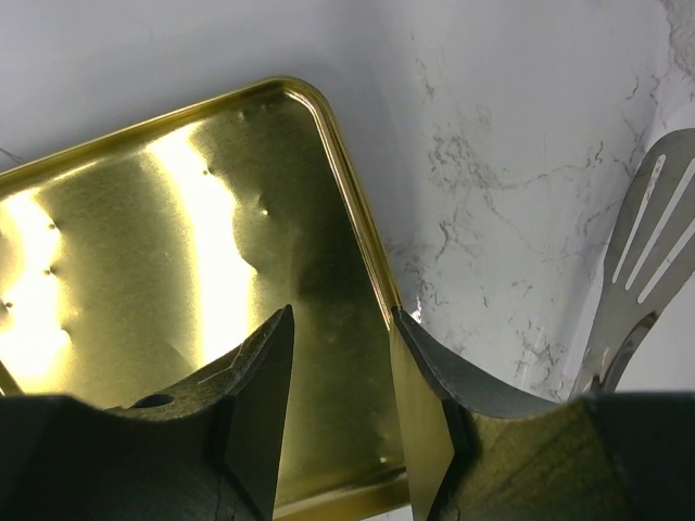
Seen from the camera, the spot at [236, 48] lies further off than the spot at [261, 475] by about 4.4cm.
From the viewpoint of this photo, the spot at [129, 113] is 14.3cm away.
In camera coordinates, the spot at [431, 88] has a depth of 14.2cm.
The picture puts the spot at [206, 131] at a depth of 14.4cm.
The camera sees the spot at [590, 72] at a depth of 14.0cm.
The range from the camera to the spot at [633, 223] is 14.7cm.
